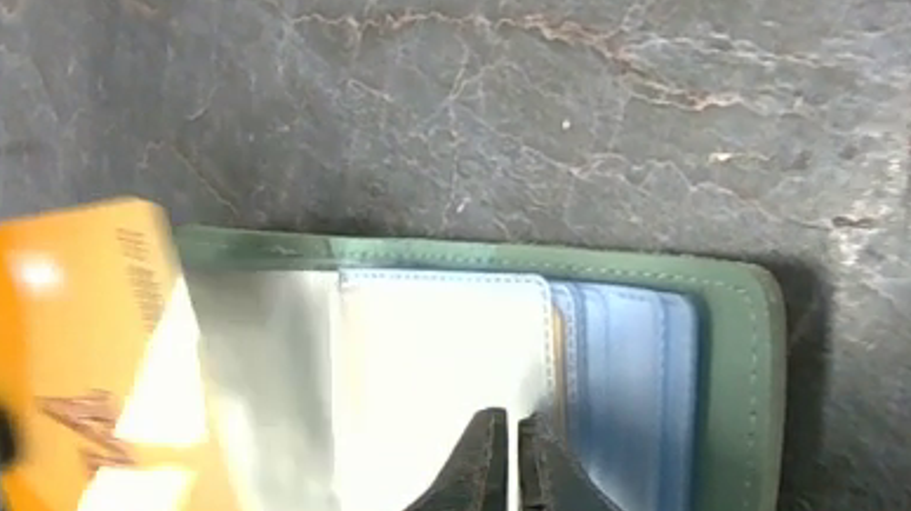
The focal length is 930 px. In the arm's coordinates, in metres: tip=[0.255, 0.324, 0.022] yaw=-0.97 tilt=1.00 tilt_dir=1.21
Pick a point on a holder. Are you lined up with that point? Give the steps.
Holder: at (730, 392)
Spot straight below the gripper: (567, 416)
Error right in the image ~ 0.035 m
Error up in the image ~ 0.010 m
Image right, in the arm's axes = (cos(yaw), sin(yaw)) = (cos(-0.97), sin(-0.97)) = (0.565, -0.825)
Image up, in the arm's axes = (-sin(yaw), cos(yaw)) = (0.825, 0.565)
Move = error right * image right + error up * image up = 0.035 * (0.565, -0.825) + 0.010 * (0.825, 0.565) = (0.028, -0.023) m
Target = tip + move = (0.255, 0.324) + (0.028, -0.023) = (0.283, 0.301) m
Length of the move = sqrt(0.028**2 + (-0.023)**2) = 0.036 m
Lined up (within 0.02 m)? 0.036 >= 0.02, so no
